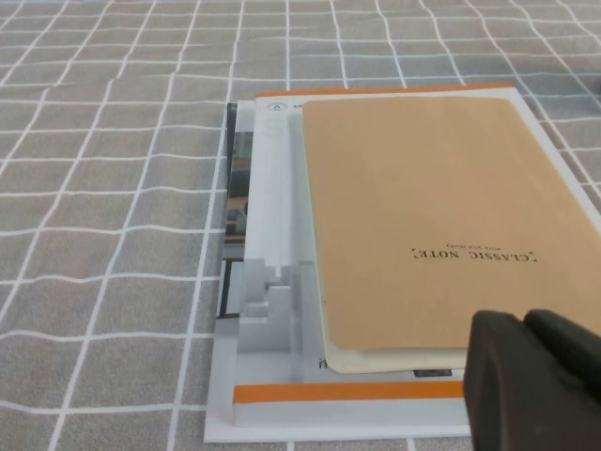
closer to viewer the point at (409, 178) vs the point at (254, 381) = The point at (254, 381).
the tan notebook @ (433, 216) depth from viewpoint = 294 mm.
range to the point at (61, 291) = 307 mm.
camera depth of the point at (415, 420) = 233 mm.
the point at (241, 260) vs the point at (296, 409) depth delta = 66 mm.
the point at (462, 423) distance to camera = 230 mm.
